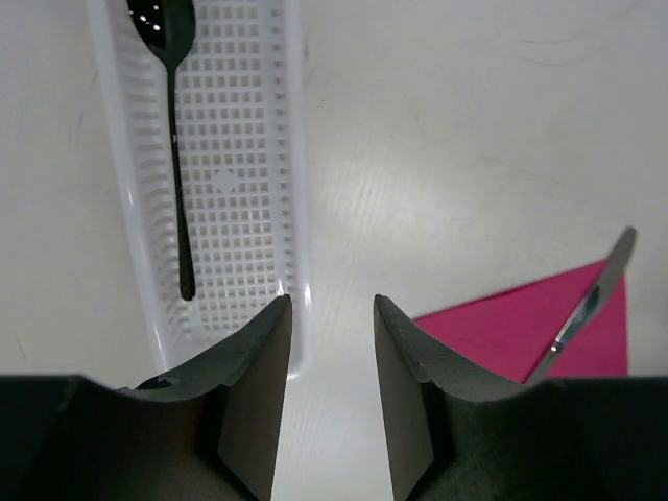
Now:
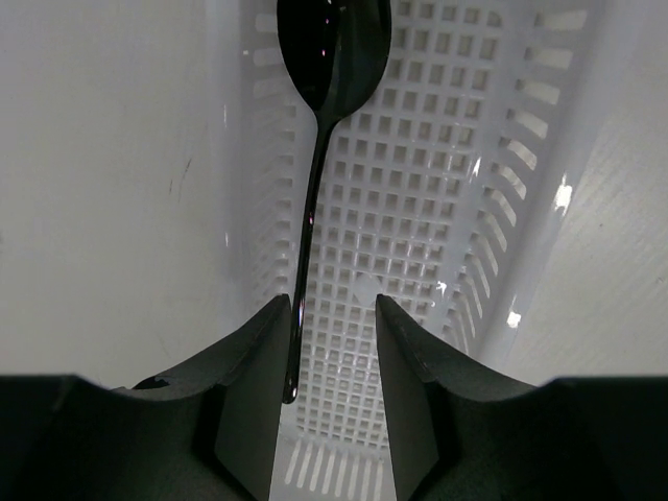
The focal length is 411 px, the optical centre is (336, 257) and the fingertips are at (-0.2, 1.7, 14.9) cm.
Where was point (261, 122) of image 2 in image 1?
[131, 74]
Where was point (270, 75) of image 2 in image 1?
[131, 47]
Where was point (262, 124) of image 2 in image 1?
[132, 75]
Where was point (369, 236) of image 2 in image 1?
[216, 140]
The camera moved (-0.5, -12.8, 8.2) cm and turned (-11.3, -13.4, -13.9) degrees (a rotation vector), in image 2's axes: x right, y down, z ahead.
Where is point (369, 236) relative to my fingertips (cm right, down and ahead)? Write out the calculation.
In image 1: (216, 140)
Lens distortion: small
With the camera's turn undone = (216, 140) rotated by (11.3, 13.4, 13.9) degrees = (352, 36)
Parallax in y = 36 − 236 = -200 px
Pixels from centre = 36 − 257 = -221 px
Depth = (focal length × move down − pixels from centre × move ahead) ÷ parallax = (411 × (-12.8) − (-221) × 8.2) ÷ (-200) = (-5260.8 − (-1812.2)) ÷ (-200) = -3448.6 ÷ (-200) = 17.2 cm
Right of the camera = (x − centre x) × depth ÷ focal length = (369 − 336) × 17.2 ÷ 411 = 1.4 cm
Down from the camera = (y − centre y) × depth ÷ focal length = (236 − 257) × 17.2 ÷ 411 = -0.9 cm
From the fingertips = (right, down, depth) − fingertips = (1.4, -0.9, 17.2) − (-0.2, 1.7, 14.9) = (1.6, -2.6, 2.3) cm
Is that point where the fingertips would close? no
